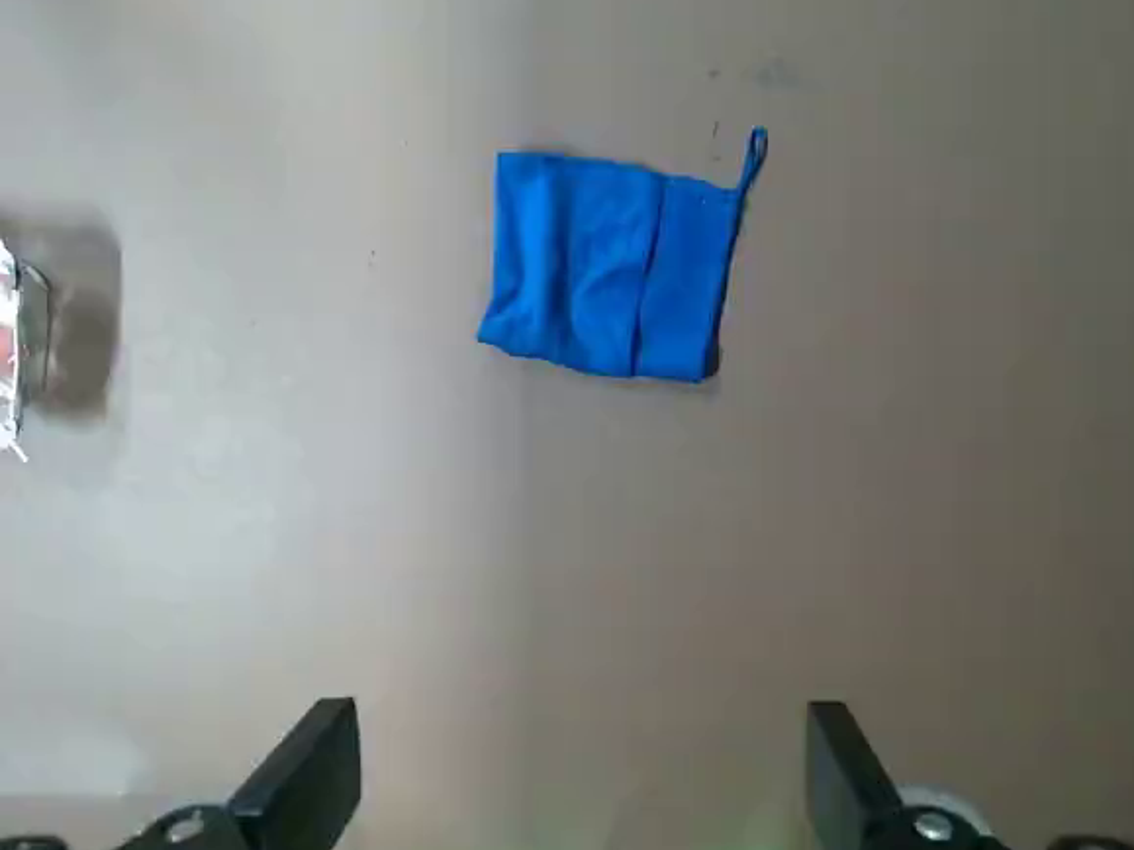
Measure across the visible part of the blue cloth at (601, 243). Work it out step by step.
Actual size ≈ 17.1 cm
Edges: (496, 231), (731, 258)
Size in the image = √((731 − 496)² + (258 − 231)²) = 237 px
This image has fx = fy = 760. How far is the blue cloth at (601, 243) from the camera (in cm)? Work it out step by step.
Depth = focal length × actual size ÷ size in the image = 760 × 17.1 ÷ 237 = 54.8 cm
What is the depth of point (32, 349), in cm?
54.9
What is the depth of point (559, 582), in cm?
60.2
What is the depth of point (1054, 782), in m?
0.619
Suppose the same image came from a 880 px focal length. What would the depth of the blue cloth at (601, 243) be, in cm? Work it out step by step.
Depth = focal length × actual size ÷ size in the image = 880 × 17.1 ÷ 237 = 63.5 cm
